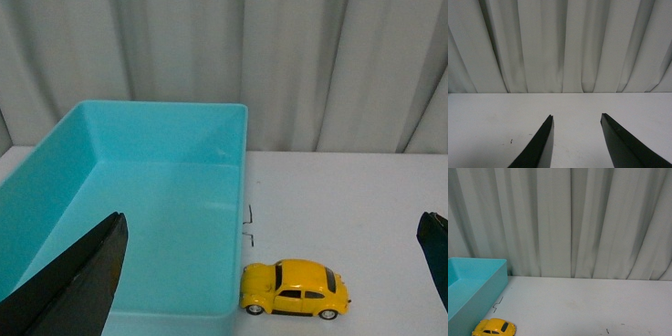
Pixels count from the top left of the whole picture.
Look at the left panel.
**does the tool need to go right to center on the bin near 172,229
Write 1 for yes and 0 for no.**
0

**How far do the arm's fingertips sit from the toy near 294,286 in centimeters?**
About 26.5 centimeters.

**how far do the fingers have to go forward to get to the bin near 172,229
(in centimeters)**
About 25.1 centimeters.

**In the end effector frame, what up/down move lines me up with the bin near 172,229 in centimeters?**
24.8 centimeters down.

